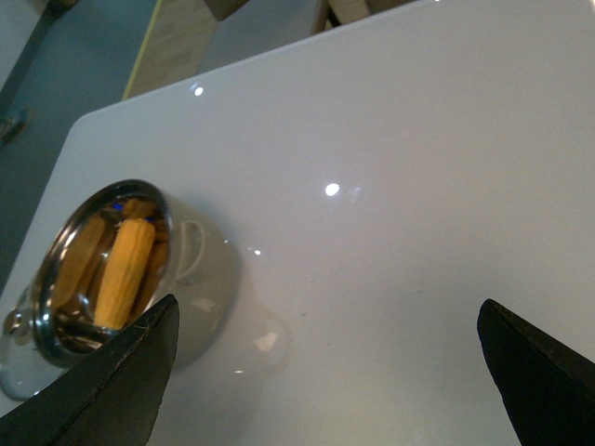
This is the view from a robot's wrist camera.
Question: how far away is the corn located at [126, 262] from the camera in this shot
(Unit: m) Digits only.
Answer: 0.493

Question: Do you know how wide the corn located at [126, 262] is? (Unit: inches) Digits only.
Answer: 1.9

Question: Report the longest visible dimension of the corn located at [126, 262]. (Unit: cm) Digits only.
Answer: 14.6

